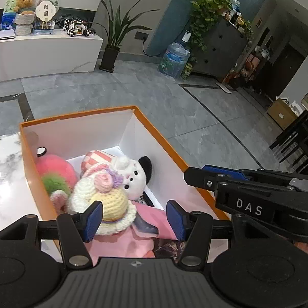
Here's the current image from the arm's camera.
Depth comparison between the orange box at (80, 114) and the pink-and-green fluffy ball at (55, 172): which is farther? The orange box
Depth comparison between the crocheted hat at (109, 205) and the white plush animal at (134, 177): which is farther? The white plush animal
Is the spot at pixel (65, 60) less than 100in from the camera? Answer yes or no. Yes
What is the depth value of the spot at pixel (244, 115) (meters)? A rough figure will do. 2.40m
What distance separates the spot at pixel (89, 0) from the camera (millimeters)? 1097mm
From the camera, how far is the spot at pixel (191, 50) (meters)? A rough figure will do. 1.99m
